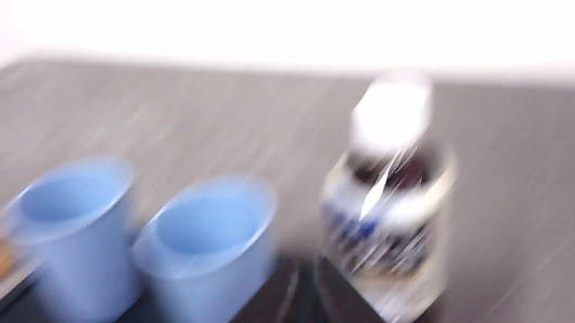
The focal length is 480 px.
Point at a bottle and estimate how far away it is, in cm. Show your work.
Location: (387, 191)
Endpoints: (322, 194), (446, 205)
Apparent size = √((446 - 322)² + (205 - 194)²) = 124 px
True size ≈ 6.1 cm
Distance from the camera = focal length · true size / apparent size = 480 · 6.1 / 124 = 23.6 cm
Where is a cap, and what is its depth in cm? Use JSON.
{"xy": [392, 115], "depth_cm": 22.2}
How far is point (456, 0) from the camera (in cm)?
67.0
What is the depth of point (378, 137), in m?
0.222
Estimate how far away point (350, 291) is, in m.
0.101
